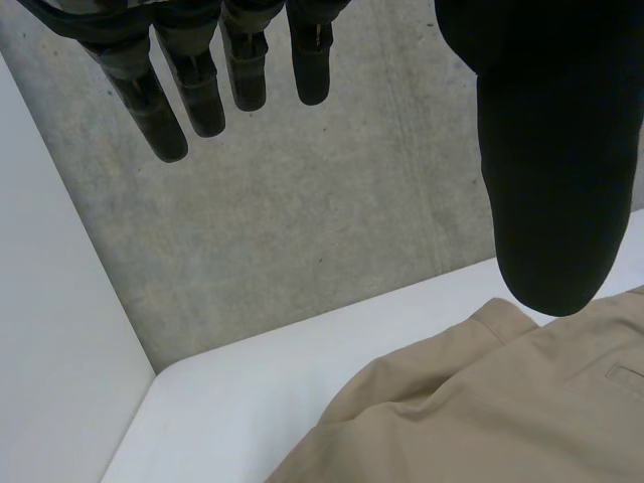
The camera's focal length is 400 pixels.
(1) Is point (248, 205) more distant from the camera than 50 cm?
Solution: yes
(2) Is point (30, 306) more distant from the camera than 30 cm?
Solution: yes
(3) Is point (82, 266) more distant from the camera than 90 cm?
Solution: no
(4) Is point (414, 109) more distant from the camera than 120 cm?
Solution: no
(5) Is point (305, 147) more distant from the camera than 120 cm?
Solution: no
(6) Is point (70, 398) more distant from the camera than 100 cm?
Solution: no
